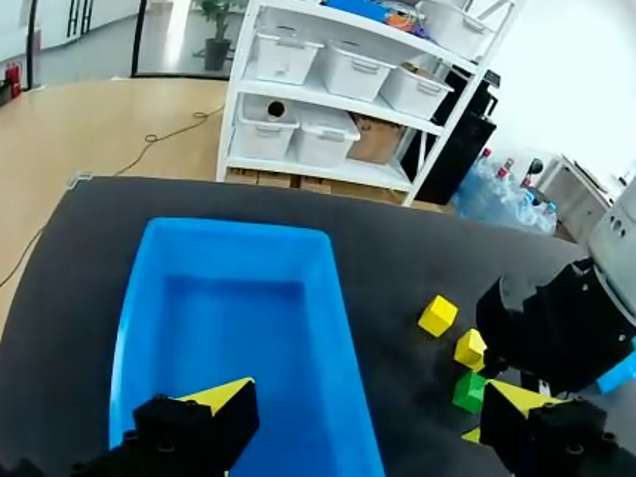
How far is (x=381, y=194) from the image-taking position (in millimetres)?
1880

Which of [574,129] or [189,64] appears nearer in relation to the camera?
[574,129]

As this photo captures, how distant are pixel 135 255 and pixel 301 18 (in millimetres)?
1690

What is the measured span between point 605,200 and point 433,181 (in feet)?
4.798

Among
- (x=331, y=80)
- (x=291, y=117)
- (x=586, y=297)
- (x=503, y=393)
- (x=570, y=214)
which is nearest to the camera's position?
(x=503, y=393)

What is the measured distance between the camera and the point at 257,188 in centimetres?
43.7

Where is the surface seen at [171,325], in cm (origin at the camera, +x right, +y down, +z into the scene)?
(-13.8, 7.5, 25.7)

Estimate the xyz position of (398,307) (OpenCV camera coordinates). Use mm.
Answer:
(92, 80, 348)

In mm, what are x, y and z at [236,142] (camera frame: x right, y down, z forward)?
(-419, -482, 1491)

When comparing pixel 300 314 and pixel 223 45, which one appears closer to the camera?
pixel 300 314

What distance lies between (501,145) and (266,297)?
2464 millimetres

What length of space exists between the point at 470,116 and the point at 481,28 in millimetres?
553

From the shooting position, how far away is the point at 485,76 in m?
1.486

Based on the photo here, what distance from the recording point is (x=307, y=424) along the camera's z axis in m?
0.224

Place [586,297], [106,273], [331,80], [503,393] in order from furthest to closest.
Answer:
[331,80]
[106,273]
[586,297]
[503,393]

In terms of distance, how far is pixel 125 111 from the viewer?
191.2cm

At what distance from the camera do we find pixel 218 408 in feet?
0.255

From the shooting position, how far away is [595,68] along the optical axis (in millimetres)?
1517

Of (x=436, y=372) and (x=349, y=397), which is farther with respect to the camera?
(x=436, y=372)

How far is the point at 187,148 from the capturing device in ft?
5.674

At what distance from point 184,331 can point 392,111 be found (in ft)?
4.729

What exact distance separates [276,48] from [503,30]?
3.472 ft

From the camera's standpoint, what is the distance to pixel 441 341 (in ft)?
1.069
